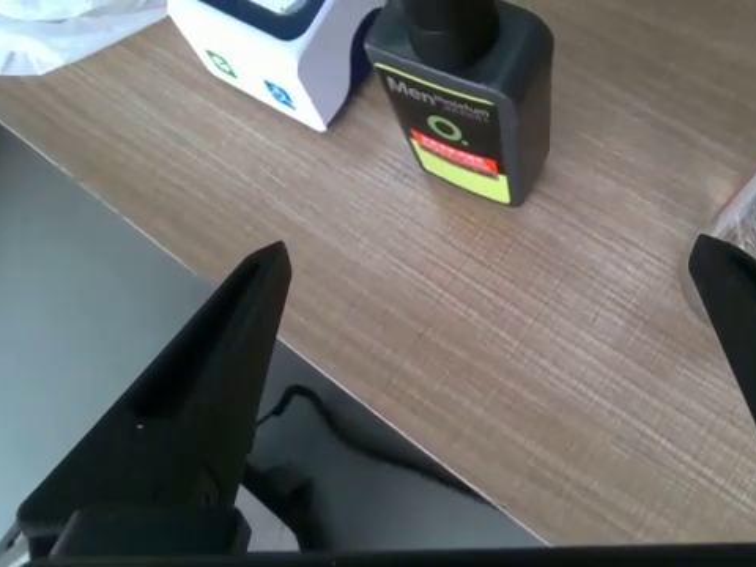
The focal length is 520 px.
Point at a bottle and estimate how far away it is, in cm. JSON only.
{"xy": [460, 52], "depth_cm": 16.7}
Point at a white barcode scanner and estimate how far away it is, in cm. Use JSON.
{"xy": [279, 46], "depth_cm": 24.2}
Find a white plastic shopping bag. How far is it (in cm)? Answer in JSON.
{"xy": [10, 37], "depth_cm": 31.3}
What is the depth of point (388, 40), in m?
0.179
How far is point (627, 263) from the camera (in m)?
0.245
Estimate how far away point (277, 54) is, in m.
0.243
